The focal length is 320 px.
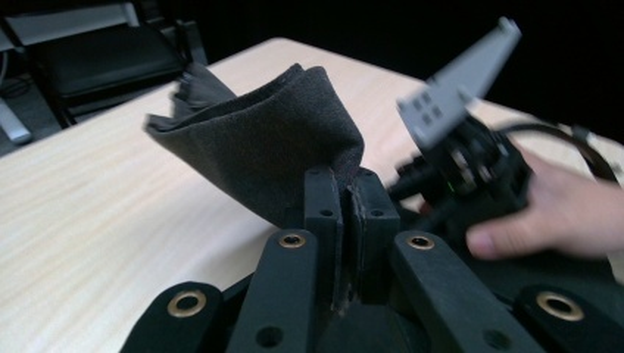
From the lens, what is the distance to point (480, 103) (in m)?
0.482

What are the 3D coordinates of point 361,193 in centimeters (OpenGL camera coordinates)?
(1.4, -0.5, -9.4)

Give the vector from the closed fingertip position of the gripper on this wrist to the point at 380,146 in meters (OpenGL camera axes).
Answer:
(0.075, 0.040, -0.287)

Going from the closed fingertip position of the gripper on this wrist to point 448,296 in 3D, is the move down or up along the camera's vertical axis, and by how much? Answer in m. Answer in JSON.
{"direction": "down", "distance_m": 0.019}

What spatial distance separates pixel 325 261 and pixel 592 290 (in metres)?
0.283

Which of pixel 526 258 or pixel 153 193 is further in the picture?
pixel 153 193

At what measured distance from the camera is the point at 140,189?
0.336 m

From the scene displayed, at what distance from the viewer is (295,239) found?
75 millimetres

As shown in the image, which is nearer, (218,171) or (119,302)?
(218,171)

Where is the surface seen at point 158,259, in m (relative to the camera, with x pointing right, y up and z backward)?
(-0.133, -0.072, -0.275)

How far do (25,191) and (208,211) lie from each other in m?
0.194

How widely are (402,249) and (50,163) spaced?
1.408 feet

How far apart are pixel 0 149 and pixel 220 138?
66.73 inches

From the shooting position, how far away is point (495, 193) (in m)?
0.199

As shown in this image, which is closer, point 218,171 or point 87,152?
point 218,171

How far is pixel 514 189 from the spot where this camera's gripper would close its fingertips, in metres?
0.150

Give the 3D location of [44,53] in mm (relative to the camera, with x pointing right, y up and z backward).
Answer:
(-889, 410, -1054)

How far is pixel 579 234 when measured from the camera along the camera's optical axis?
0.685 feet

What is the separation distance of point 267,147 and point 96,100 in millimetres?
1060

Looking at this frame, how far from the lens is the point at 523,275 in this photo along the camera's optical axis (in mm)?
259

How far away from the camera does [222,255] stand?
280 millimetres

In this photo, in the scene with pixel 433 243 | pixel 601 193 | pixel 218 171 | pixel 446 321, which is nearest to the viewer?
pixel 446 321

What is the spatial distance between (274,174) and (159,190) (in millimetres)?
221

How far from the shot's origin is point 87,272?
0.867 feet

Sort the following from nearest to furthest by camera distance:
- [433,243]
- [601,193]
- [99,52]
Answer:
[433,243] < [601,193] < [99,52]

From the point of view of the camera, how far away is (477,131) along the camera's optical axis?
0.612ft

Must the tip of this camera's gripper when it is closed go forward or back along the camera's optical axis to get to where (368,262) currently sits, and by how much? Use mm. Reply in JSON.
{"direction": "back", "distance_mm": 29}
